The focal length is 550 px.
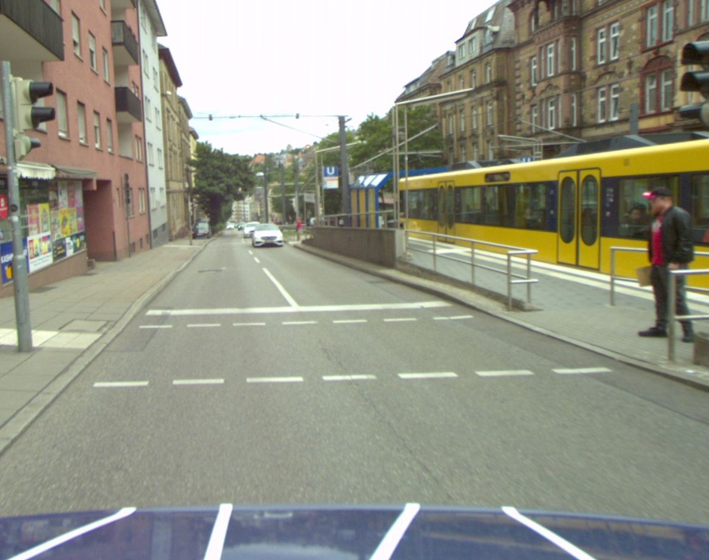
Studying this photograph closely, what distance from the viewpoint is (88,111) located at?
53.1 feet

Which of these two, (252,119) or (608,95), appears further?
(608,95)

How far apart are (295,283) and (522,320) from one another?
22.1ft

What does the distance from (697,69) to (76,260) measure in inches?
553

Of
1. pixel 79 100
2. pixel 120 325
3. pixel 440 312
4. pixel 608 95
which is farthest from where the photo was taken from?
pixel 608 95

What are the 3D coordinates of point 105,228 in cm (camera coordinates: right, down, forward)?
(-981, -196, 2003)

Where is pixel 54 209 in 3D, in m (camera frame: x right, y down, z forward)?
(-7.67, -1.75, 12.72)

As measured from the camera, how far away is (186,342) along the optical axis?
766cm

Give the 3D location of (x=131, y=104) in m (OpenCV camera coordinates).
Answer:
(-9.46, -7.39, 21.37)

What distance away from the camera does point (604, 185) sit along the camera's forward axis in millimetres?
12372

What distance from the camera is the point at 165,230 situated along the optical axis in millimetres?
37086

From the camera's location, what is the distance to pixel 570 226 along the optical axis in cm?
1347

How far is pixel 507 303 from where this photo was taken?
33.8 feet

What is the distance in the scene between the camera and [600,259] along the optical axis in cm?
1266

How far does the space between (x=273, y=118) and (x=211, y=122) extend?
243cm

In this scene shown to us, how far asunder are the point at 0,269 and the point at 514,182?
1267 cm

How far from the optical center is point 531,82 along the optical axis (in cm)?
4613

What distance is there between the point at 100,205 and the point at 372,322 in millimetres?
15039

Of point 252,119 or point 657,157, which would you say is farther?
point 252,119

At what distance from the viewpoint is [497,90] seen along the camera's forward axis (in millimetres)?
50961

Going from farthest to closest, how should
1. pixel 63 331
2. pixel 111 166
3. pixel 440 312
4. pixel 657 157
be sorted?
1. pixel 111 166
2. pixel 657 157
3. pixel 440 312
4. pixel 63 331

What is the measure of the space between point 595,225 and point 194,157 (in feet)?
229

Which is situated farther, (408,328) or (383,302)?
(383,302)
